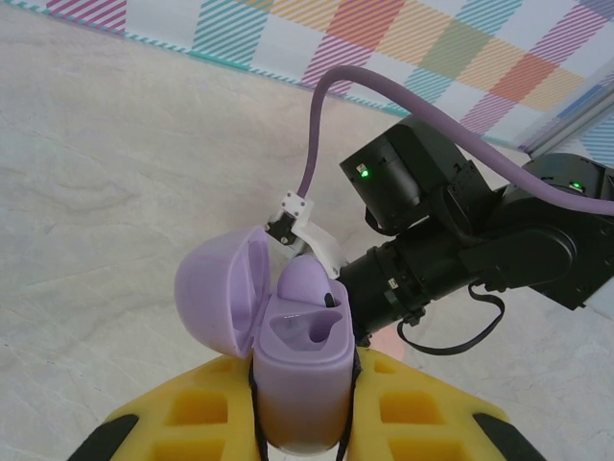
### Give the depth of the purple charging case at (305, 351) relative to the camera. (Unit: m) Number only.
0.074

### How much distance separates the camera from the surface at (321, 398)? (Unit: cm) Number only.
6.8

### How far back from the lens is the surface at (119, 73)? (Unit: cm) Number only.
44.8

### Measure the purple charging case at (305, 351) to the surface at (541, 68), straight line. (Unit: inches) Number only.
31.7

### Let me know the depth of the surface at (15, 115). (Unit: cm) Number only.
36.4

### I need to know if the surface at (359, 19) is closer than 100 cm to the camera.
Yes.

